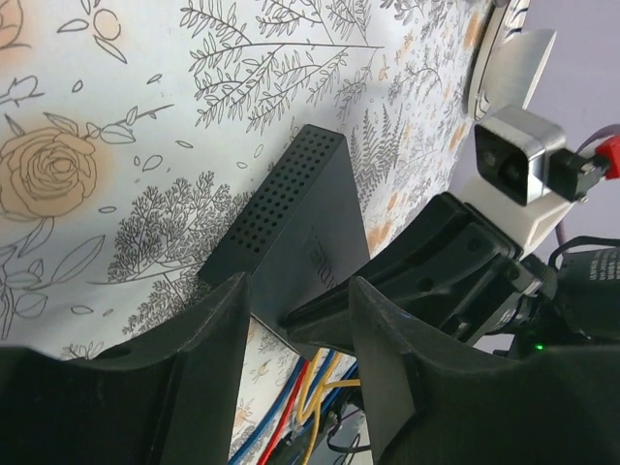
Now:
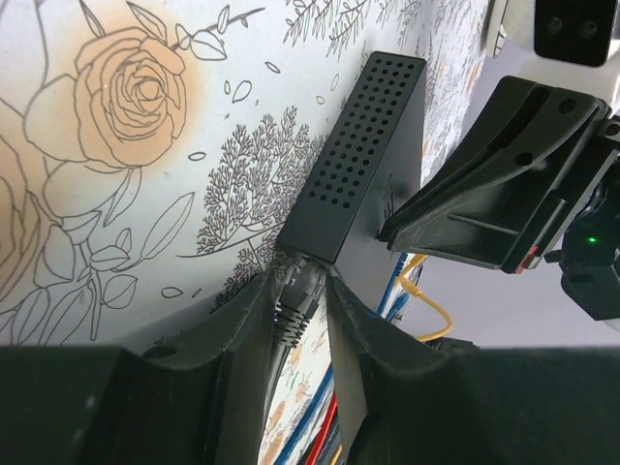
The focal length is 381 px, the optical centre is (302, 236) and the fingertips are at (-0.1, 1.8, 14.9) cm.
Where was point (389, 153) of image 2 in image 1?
[304, 210]
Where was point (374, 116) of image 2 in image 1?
[294, 178]
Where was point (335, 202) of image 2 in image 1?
[249, 247]
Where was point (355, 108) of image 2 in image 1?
[281, 170]
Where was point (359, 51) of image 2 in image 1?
[287, 126]
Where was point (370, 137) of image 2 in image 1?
[287, 195]
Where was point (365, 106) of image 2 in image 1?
[290, 168]
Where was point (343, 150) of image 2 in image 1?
[264, 205]
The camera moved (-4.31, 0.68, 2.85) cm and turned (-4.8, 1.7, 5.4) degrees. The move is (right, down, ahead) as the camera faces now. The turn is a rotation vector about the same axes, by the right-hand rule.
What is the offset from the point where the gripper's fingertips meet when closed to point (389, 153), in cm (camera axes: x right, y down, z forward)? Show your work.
Same point in image 1: (304, 210)
Lens distortion: small
Corrected for the turn = (304, 210) rotated by (4.8, -1.7, -5.4) degrees = (289, 178)
Disparity in x = 289 − 389 = -100 px
Pixels from centre = 289 − 302 = -13 px
Depth = (focal length × move right − pixels from centre × move ahead) ÷ disparity = (381 × (-4.31) − (-13) × 2.85) ÷ (-100) = (-1642.11 − (-37.05)) ÷ (-100) = -1605.06 ÷ (-100) = 16.1 cm
Right of the camera = (x − centre x) × depth ÷ focal length = (389 − 302) × 16.1 ÷ 381 = 3.7 cm
Down from the camera = (y − centre y) × depth ÷ focal length = (153 − 236) × 16.1 ÷ 381 = -3.5 cm
Offset = (right, down, depth) − fingertips = (3.7, -3.5, 16.1) − (-0.1, 1.8, 14.9) = (3.8, -5.3, 1.2) cm
Would the fingertips close on that exact spot? no
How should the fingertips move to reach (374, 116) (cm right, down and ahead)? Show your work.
Same point in image 1: (294, 178)
Lens distortion: small
Corrected for the turn = (294, 178) rotated by (4.8, -1.7, -5.4) degrees = (275, 146)
Disparity in x = 275 − 374 = -99 px
Pixels from centre = 275 − 302 = -27 px
Depth = (focal length × move right − pixels from centre × move ahead) ÷ disparity = (381 × (-4.31) − (-27) × 2.85) ÷ (-99) = (-1642.11 − (-76.95)) ÷ (-99) = -1565.16 ÷ (-99) = 15.8 cm
Right of the camera = (x − centre x) × depth ÷ focal length = (374 − 302) × 15.8 ÷ 381 = 3.0 cm
Down from the camera = (y − centre y) × depth ÷ focal length = (116 − 236) × 15.8 ÷ 381 = -5.0 cm
Offset = (right, down, depth) − fingertips = (3.0, -5.0, 15.8) − (-0.1, 1.8, 14.9) = (3.1, -6.8, 0.9) cm
Would the fingertips close on that exact spot? no
